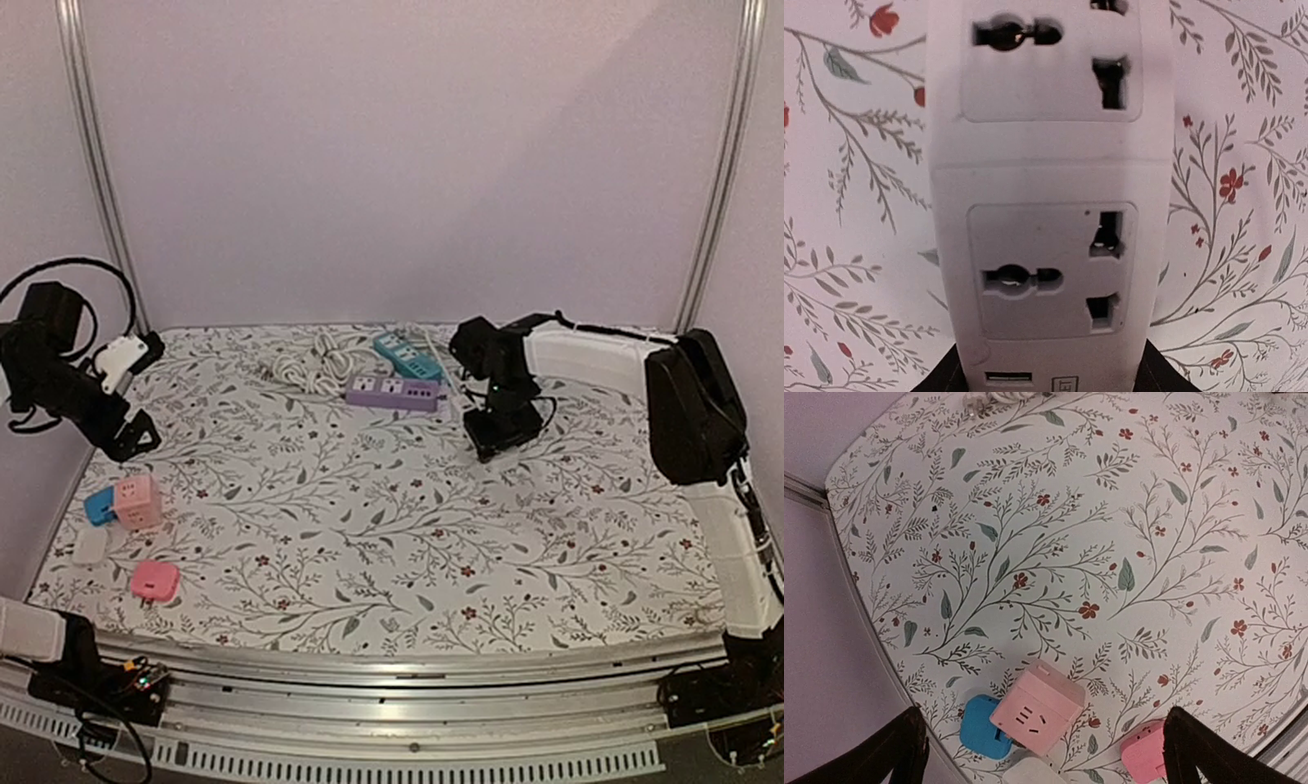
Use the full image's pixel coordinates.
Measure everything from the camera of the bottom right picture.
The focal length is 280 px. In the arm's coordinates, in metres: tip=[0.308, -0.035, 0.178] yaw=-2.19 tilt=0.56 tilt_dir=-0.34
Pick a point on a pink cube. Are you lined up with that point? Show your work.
Pink cube: pixel (1038, 709)
Going straight down, the gripper lands at: (1074, 657)
Gap right in the image: about -0.025 m
Gap up in the image: about -0.035 m
Image right, in the arm's axes = (cos(yaw), sin(yaw)) = (cos(-2.19), sin(-2.19)) = (-0.580, -0.814)
Image up, in the arm's axes = (-sin(yaw), cos(yaw)) = (0.814, -0.580)
Move = gap right * image right + gap up * image up = -0.025 * (-0.580, -0.814) + (-0.035) * (0.814, -0.580) = (-0.014, 0.041) m
New position = tip + move = (0.308, -0.035) + (-0.014, 0.041) = (0.294, 0.006) m
Length of the move = sqrt((-0.014)^2 + 0.041^2) = 0.043 m
Lined up (within 0.02 m)? 0.043 >= 0.02, so no
